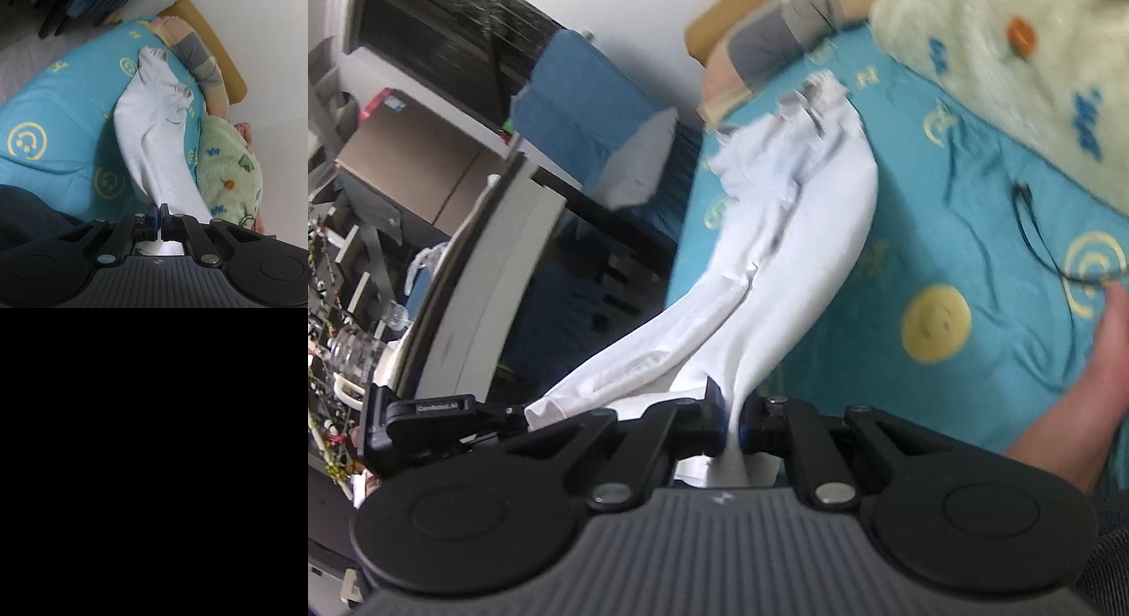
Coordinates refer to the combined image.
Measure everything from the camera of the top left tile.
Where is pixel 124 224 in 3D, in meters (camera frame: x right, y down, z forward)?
(-0.016, 0.038, 0.089)

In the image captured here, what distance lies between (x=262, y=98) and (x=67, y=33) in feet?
4.799

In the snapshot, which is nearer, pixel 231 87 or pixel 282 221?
pixel 282 221

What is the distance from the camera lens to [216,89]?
852mm

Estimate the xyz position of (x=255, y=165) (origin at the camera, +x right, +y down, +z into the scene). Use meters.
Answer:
(0.444, 0.049, 0.676)

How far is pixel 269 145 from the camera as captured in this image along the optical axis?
1.191 m

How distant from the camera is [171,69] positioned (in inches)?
27.08

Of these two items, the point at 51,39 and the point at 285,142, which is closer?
the point at 51,39

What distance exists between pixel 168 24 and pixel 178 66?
0.227m

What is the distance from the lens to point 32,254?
4.9 cm

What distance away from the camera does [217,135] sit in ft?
2.239

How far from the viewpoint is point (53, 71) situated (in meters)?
0.318

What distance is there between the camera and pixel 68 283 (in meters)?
0.040

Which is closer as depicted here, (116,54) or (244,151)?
(116,54)

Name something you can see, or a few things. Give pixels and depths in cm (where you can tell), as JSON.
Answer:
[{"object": "turquoise bedspread", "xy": [58, 99], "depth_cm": 30.7}, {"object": "white garment", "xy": [148, 123]}, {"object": "mustard headboard", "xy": [222, 51], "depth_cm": 97.6}, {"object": "green fleece pillow", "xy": [231, 171], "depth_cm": 64.2}]

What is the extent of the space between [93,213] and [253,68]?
1339mm

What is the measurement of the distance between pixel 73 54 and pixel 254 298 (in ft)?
1.697

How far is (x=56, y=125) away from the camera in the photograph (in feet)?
0.962
